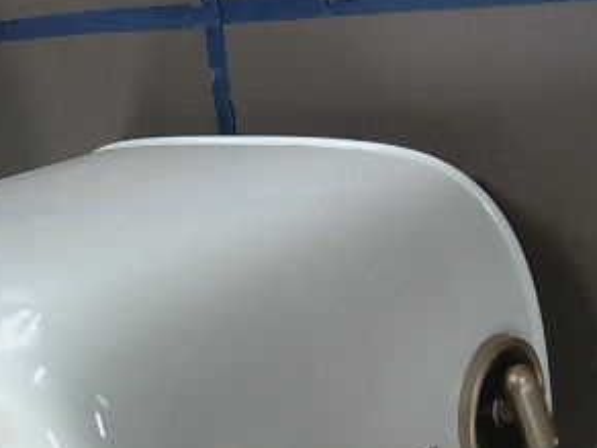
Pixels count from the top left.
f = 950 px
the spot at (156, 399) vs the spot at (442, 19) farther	the spot at (442, 19)
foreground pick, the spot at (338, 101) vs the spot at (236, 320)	the spot at (236, 320)
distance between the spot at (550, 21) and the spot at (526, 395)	10.5 cm
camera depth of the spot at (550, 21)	26.6 cm
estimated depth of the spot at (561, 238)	28.5 cm
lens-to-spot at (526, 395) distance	25.6 cm
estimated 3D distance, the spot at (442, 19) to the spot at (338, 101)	5.4 cm
